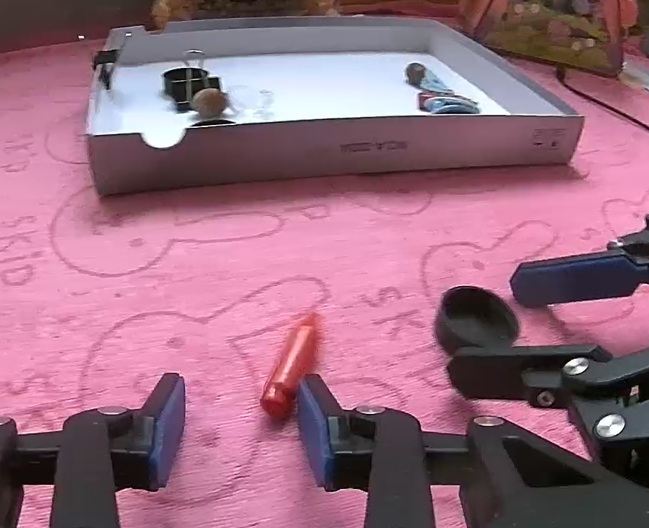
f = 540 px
Query: Estimate depth: the spot at pixel x=346, y=237.
Result: approximately 250 mm
Query: From where the camera sits, does the spot at pixel x=357, y=442 lie nearer than the spot at pixel x=323, y=79? Answer yes or no.
Result: yes
Query: Tell me how far it is between the spot at pixel x=453, y=519 and the spot at pixel x=357, y=442.
Result: approximately 63 mm
Query: Which has the lower depth value, the spot at pixel x=120, y=231 or the spot at pixel x=453, y=519?
Result: the spot at pixel x=453, y=519
